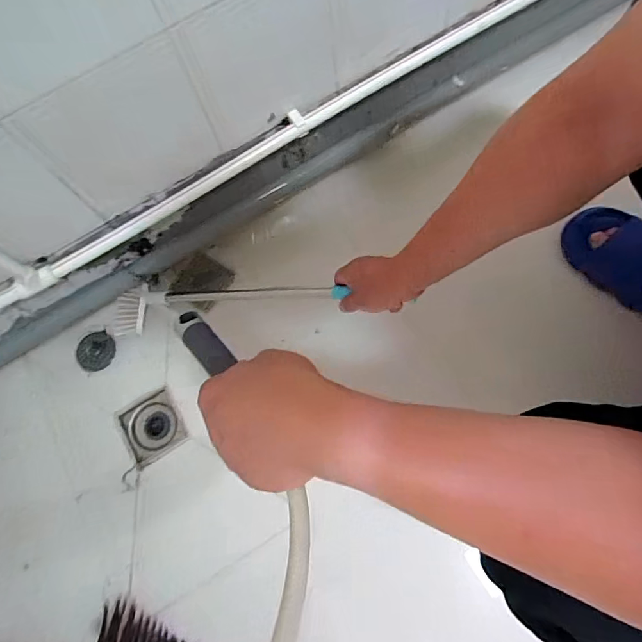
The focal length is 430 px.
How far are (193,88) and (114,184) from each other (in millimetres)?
170

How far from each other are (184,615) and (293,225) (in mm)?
664

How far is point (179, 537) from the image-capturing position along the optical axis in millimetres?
678

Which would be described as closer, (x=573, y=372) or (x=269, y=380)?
(x=269, y=380)

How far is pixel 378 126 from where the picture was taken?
0.712 meters

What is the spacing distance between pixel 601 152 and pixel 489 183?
0.085m

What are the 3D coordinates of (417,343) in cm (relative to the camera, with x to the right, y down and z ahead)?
(17.2, 3.9, 76.6)

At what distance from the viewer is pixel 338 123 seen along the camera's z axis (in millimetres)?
736

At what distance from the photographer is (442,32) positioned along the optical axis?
67.0 centimetres

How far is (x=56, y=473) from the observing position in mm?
715

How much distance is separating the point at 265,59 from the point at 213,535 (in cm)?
68.5

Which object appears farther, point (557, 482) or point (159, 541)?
point (159, 541)

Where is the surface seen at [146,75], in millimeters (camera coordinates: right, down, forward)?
(-200, -281, 491)

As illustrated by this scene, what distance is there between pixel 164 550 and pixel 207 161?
604 millimetres

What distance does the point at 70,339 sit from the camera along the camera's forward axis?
767mm

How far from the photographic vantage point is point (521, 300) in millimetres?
736

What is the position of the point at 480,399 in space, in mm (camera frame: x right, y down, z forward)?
(273, 134, 735)

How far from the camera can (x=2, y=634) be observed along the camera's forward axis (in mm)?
642

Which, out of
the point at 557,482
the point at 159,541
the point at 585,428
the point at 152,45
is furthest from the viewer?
the point at 159,541

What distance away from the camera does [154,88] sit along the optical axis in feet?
1.682

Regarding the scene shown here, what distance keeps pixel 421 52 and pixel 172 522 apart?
32.69 inches

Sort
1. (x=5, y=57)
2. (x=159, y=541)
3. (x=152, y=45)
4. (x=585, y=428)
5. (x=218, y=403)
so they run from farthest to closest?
(x=159, y=541) → (x=5, y=57) → (x=152, y=45) → (x=218, y=403) → (x=585, y=428)

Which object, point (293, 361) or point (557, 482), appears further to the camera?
point (293, 361)
